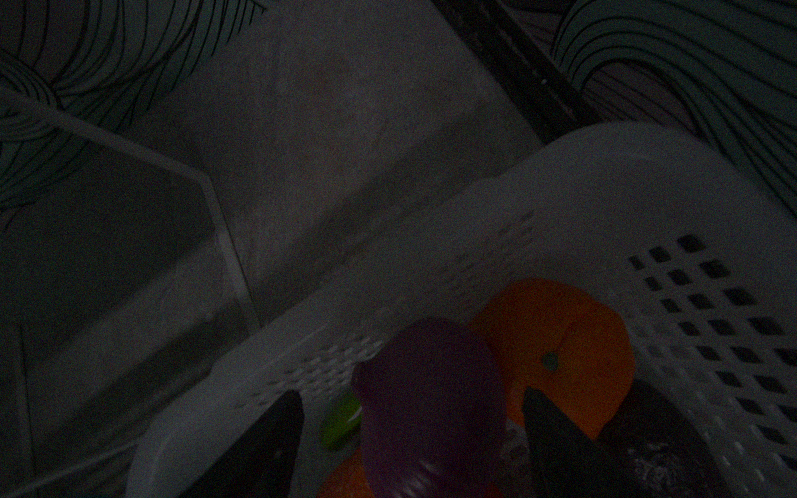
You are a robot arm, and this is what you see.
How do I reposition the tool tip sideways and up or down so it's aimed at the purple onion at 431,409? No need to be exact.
right by 9 mm, then down by 4 mm
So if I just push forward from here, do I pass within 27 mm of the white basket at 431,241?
no
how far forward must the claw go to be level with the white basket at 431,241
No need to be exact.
36 mm
